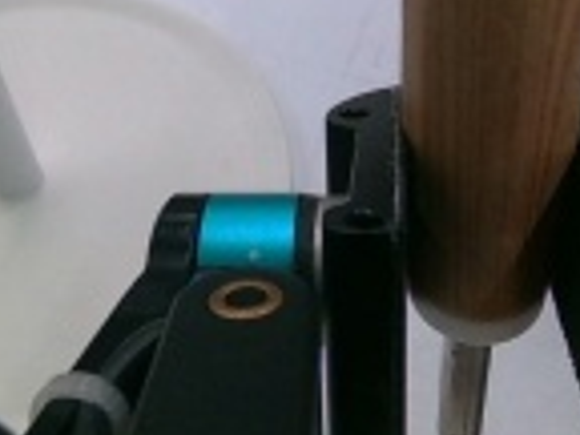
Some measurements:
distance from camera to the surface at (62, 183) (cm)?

34.9 centimeters

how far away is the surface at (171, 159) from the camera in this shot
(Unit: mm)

354 millimeters

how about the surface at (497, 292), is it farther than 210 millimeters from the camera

No

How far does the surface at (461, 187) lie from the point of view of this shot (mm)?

89 millimeters

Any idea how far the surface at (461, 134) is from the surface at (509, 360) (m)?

0.254 meters

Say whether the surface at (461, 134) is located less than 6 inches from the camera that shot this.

Yes

